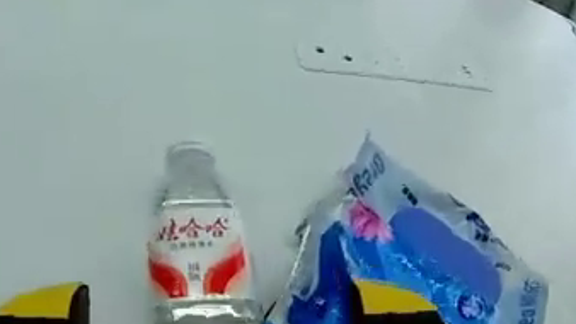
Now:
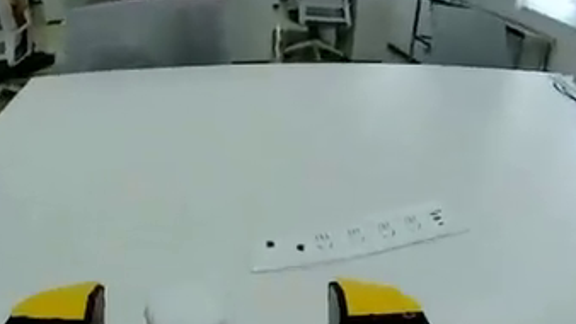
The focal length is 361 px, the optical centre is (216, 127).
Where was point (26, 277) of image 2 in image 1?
[65, 64]
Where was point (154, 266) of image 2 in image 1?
[203, 58]
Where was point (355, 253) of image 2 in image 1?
[395, 79]
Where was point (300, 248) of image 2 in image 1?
[345, 63]
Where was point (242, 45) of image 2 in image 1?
out of view
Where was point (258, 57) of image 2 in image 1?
out of view
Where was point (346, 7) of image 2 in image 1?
out of view
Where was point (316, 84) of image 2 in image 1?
out of view
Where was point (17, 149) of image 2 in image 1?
out of view
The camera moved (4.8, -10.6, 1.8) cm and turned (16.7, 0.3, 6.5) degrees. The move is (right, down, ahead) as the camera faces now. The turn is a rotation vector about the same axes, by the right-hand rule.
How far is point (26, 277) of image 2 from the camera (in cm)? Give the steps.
Match in image 1: (65, 64)
Lens distortion: too large to triangulate
Depth: about 32.4 cm
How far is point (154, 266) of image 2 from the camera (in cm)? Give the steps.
Match in image 1: (203, 58)
Lens distortion: too large to triangulate
Depth: about 35.3 cm
